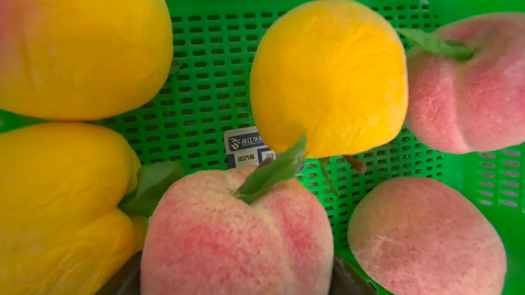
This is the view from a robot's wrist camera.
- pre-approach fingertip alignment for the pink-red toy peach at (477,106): right 12.9 cm and up 4.9 cm
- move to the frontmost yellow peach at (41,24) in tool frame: left 5.7 cm, up 8.7 cm and forward 1.1 cm
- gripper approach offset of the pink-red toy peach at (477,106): 5.0 cm
